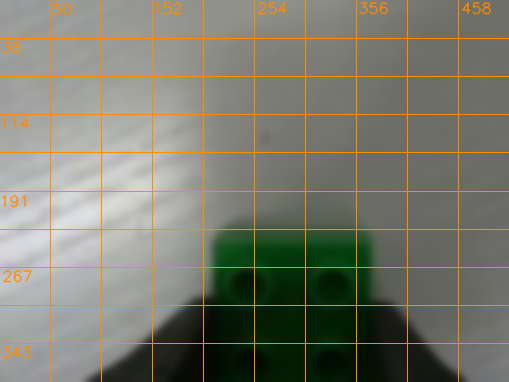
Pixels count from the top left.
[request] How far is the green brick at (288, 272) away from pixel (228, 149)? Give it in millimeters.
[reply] 27 mm.
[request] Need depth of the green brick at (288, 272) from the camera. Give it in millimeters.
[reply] 137 mm.
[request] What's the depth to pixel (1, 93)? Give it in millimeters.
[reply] 145 mm.
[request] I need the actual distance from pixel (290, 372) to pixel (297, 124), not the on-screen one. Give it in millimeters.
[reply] 49 mm.
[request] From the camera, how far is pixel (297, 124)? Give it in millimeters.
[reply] 141 mm.
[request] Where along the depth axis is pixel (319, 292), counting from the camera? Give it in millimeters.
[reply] 136 mm.
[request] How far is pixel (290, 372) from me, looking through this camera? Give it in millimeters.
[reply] 138 mm.
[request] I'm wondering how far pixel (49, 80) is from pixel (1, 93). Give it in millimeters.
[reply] 10 mm.
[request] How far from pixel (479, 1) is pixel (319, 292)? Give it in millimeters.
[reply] 63 mm.
